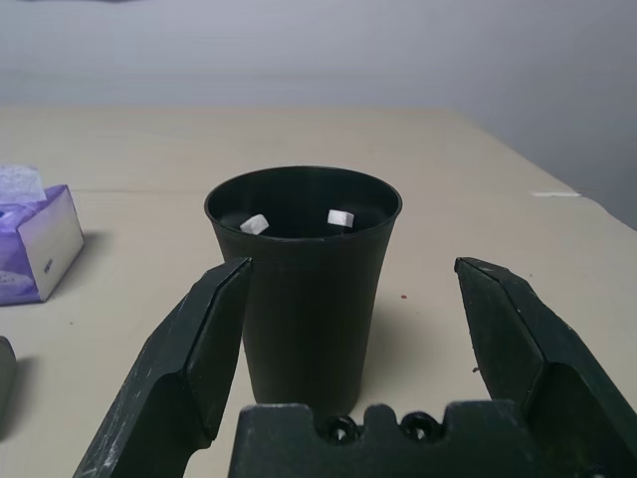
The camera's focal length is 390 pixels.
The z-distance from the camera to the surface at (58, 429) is 20.5 cm.
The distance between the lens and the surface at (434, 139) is 78.4 cm.
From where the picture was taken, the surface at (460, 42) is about 105.0 cm away.
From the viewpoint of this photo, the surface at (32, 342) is 26.3 cm away.
